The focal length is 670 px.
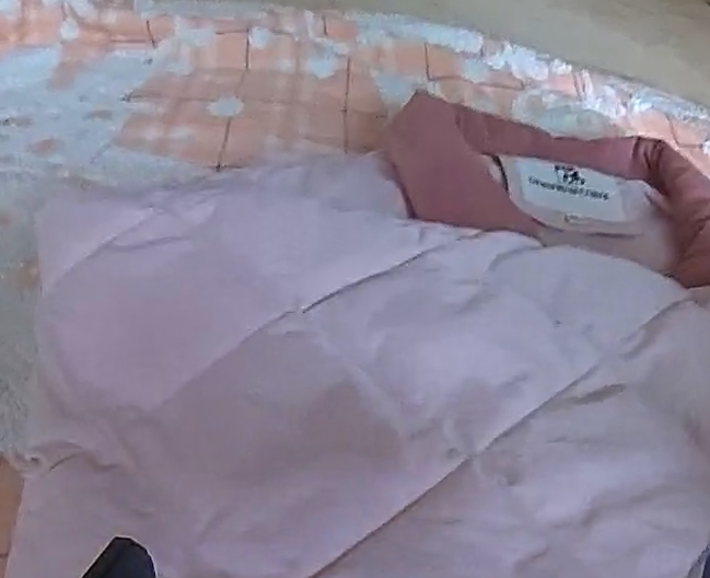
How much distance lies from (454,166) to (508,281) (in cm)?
12.7

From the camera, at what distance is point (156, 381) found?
7.83 inches

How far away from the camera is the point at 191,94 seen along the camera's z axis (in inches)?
17.51

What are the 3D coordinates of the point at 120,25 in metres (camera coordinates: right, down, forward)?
(-0.183, -0.205, 0.472)

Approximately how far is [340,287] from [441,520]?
8.7 centimetres

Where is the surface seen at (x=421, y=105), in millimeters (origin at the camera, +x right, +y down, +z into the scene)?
(38, -109, 388)

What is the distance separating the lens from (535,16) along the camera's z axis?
0.714m

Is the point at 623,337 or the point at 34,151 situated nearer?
the point at 623,337

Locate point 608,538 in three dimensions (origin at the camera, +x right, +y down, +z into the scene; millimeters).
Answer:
(73, 71, 175)

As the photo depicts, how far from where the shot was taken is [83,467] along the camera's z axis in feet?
0.592

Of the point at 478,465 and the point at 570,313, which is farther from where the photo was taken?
the point at 570,313

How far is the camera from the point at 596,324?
235 millimetres

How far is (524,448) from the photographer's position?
192mm

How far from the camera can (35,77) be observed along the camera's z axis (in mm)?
430

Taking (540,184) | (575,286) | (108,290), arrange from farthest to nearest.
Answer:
(540,184)
(575,286)
(108,290)

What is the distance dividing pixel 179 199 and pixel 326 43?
298mm

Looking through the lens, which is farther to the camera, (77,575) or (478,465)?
(478,465)

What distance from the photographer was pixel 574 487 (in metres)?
0.185

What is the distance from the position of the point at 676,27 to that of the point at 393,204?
30.47 inches

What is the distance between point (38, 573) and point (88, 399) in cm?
5.5

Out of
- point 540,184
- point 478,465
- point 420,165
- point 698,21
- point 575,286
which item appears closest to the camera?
point 478,465

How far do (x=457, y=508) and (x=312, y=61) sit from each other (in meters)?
0.389

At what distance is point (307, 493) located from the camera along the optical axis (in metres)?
0.178
